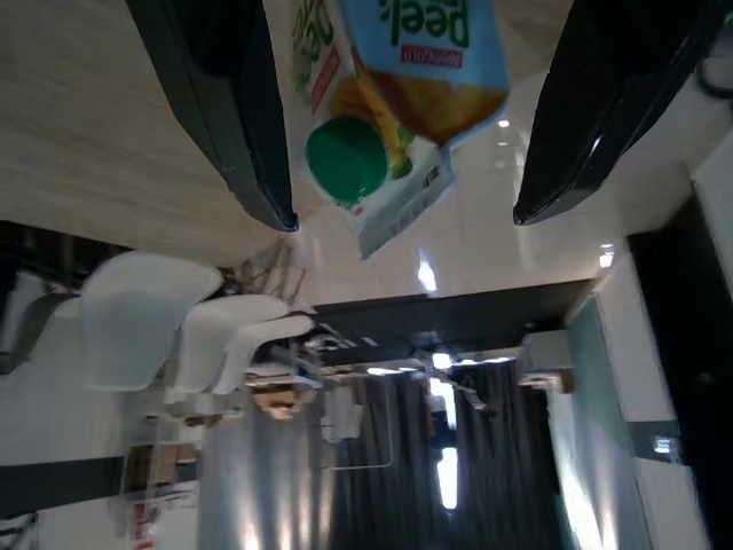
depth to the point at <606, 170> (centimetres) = 8
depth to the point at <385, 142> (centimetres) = 13
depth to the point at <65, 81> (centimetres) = 40
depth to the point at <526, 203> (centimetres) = 10
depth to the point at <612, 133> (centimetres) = 7
